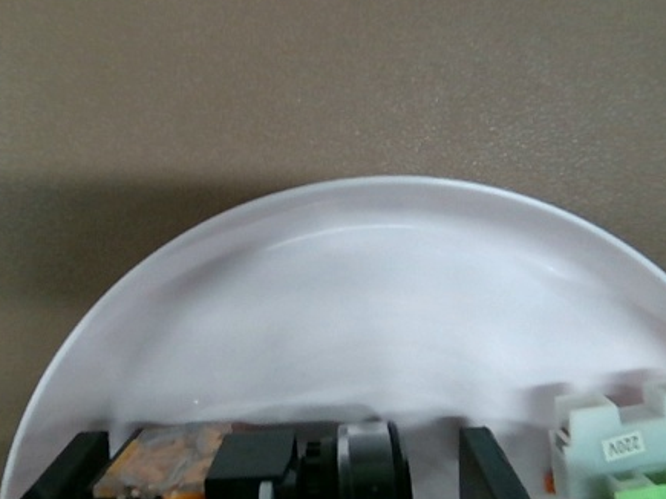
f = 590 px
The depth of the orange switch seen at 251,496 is 4.7 in.
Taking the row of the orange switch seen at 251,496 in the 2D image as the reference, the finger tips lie above it.
